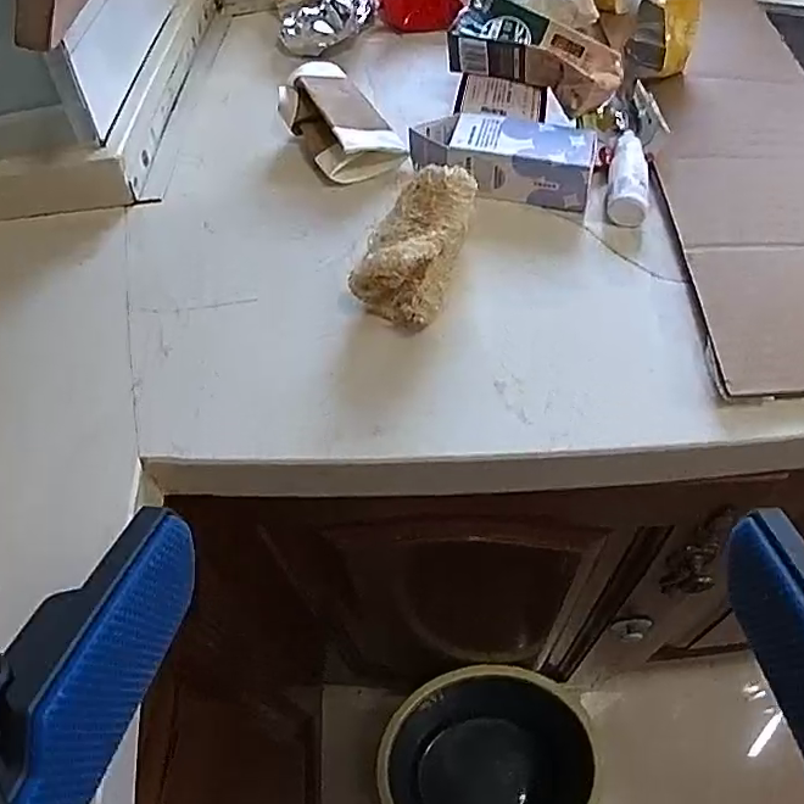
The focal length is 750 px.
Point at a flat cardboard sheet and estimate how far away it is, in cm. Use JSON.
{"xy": [785, 188], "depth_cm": 44.8}
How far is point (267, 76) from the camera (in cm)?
54.1
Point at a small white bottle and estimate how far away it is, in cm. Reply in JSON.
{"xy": [629, 178], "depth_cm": 42.9}
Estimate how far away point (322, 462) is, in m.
0.35
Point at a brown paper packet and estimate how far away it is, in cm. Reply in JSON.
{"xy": [340, 123], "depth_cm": 45.0}
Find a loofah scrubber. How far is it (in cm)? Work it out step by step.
Pixel: (413, 245)
Edges: (383, 319), (449, 164)
Size in the image = √((449 − 383)² + (319 − 164)²) = 168 px
Physical size ≈ 8.7 cm
Depth = focal length × physical size / size in the image = 750 × 8.7 / 168 = 38.8 cm
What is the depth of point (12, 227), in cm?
44.9
